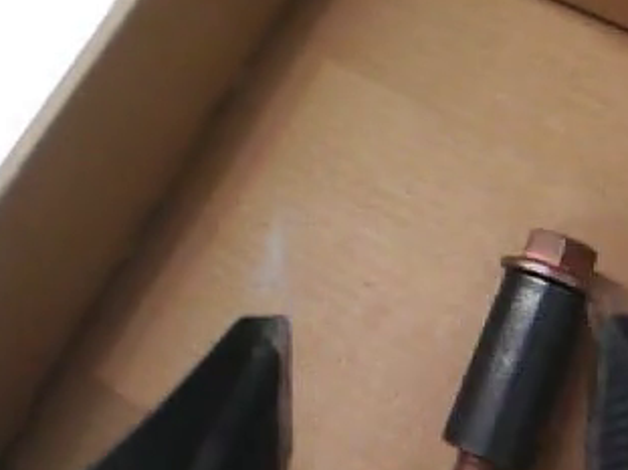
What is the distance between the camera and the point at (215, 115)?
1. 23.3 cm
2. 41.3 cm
1
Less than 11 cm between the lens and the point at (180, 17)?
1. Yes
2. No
2
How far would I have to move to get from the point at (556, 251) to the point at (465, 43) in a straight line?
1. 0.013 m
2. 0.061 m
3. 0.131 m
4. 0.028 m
2
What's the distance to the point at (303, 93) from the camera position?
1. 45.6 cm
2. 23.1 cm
2
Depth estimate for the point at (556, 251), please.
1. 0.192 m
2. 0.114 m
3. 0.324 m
1
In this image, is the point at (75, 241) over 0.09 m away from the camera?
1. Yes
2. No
1
